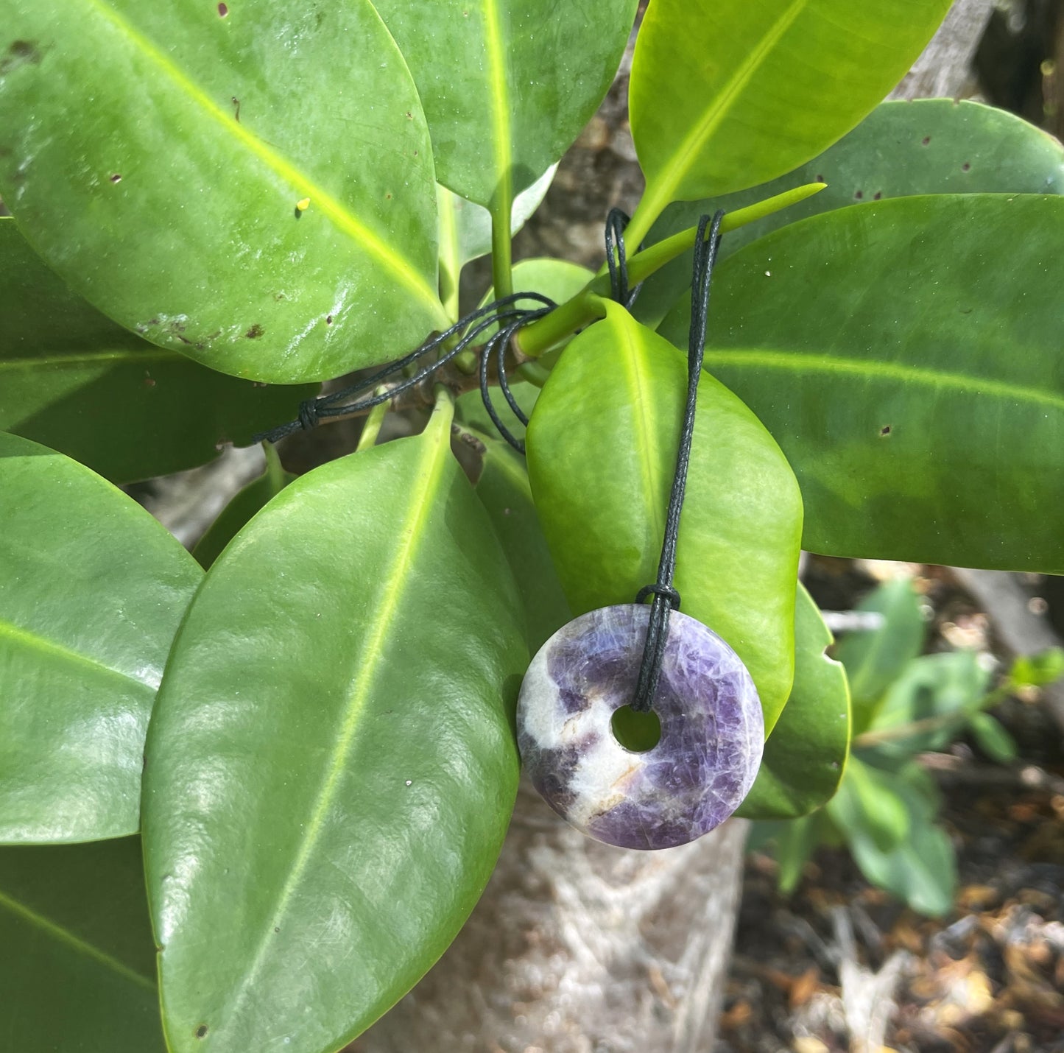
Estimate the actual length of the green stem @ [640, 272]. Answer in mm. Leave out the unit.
65
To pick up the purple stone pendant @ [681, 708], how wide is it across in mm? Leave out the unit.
39
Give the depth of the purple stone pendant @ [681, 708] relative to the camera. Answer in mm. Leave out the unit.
194
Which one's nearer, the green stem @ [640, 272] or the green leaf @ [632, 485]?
green leaf
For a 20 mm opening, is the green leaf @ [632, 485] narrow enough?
No
